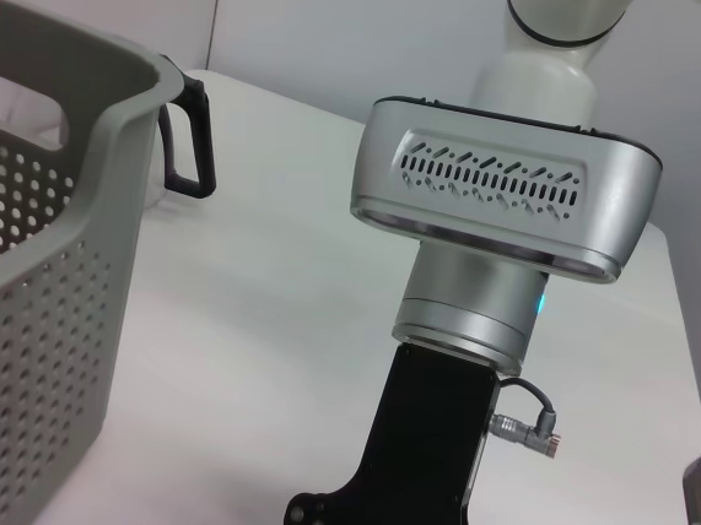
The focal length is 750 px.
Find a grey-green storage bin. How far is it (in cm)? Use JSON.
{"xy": [30, 426], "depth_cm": 29.2}
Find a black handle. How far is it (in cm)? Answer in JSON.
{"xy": [194, 101], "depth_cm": 55.1}
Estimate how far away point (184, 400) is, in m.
0.42
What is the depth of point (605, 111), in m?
0.86
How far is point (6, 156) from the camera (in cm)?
37.5
